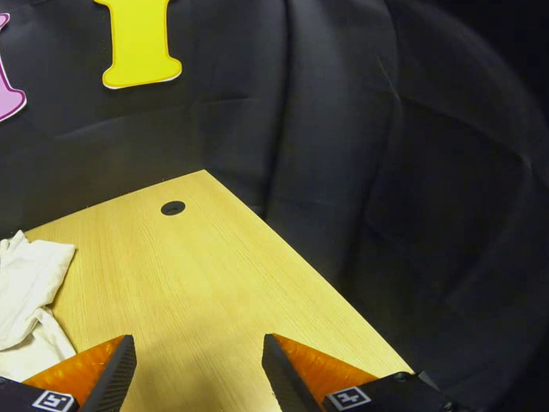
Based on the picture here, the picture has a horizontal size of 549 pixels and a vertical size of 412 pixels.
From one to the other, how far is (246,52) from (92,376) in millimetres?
712

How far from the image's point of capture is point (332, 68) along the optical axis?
22.48 inches

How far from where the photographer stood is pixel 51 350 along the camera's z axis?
0.190m

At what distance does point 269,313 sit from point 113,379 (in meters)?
0.267

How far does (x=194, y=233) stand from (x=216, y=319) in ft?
0.678

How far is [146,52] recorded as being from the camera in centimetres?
38.5

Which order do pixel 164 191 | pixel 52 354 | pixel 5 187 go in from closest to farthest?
pixel 52 354, pixel 5 187, pixel 164 191

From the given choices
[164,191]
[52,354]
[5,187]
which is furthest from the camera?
[164,191]

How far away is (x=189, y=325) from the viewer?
0.936 ft

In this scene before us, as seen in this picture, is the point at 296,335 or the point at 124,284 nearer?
the point at 296,335

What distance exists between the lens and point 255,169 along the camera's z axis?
0.733 meters

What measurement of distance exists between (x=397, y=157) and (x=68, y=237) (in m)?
0.824

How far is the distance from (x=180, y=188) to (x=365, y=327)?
1.740 feet

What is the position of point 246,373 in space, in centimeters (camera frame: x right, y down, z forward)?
(-1.5, 21.8, 23.6)

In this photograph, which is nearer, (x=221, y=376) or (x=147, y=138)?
(x=221, y=376)

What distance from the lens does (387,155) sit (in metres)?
0.615

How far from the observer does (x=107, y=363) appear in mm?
78

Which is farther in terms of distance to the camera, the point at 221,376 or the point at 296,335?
the point at 296,335

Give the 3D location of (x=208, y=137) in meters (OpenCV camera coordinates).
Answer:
(-0.161, -0.205, 0.625)

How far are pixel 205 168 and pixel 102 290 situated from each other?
46.9 centimetres

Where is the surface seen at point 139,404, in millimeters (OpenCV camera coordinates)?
(-129, 258, 172)

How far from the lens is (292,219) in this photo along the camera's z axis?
0.792 metres

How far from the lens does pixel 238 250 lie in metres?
0.421
